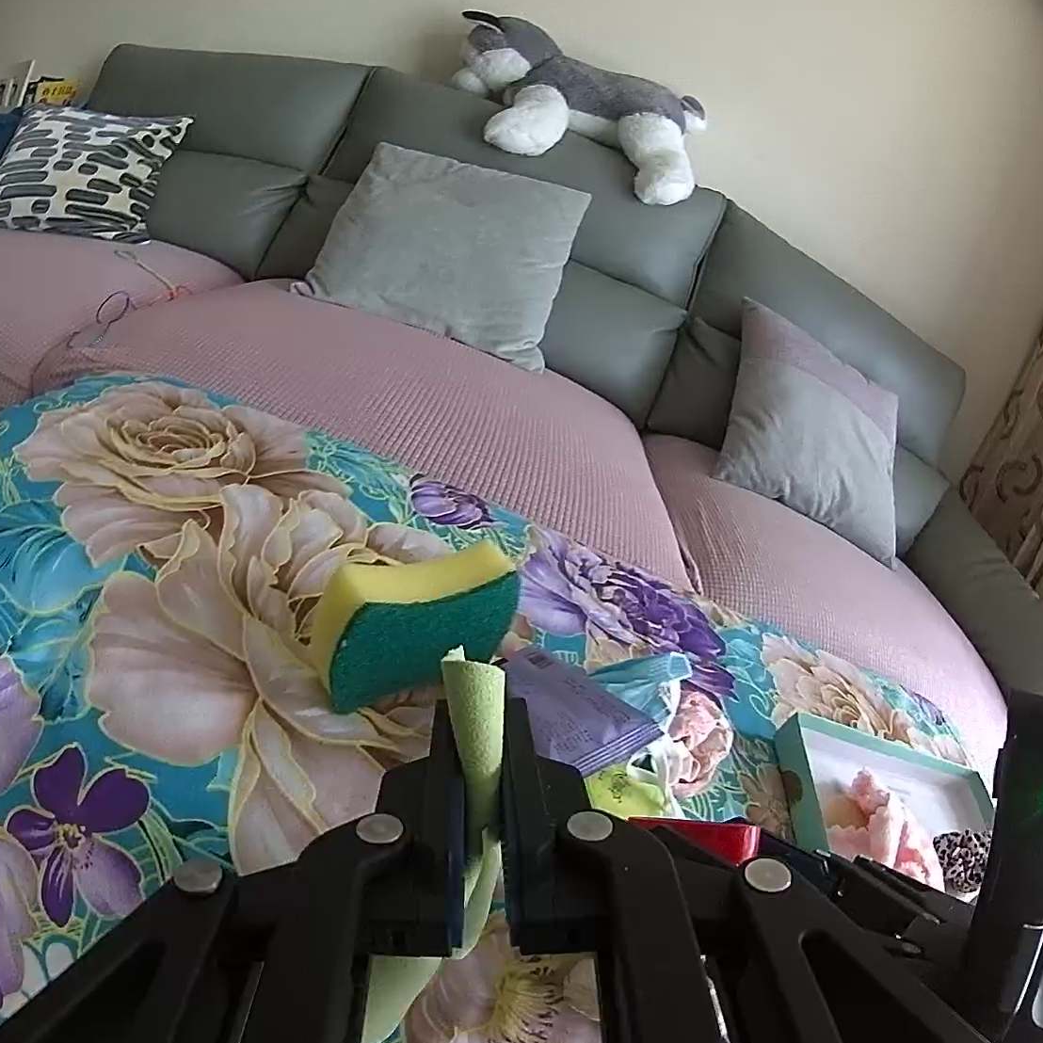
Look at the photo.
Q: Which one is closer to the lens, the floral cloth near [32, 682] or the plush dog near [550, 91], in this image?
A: the floral cloth
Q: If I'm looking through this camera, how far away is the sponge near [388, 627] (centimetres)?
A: 23.8 centimetres
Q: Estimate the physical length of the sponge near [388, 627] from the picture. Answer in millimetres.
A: 101 millimetres
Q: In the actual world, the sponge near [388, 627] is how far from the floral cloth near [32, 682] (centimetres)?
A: 17.3 centimetres
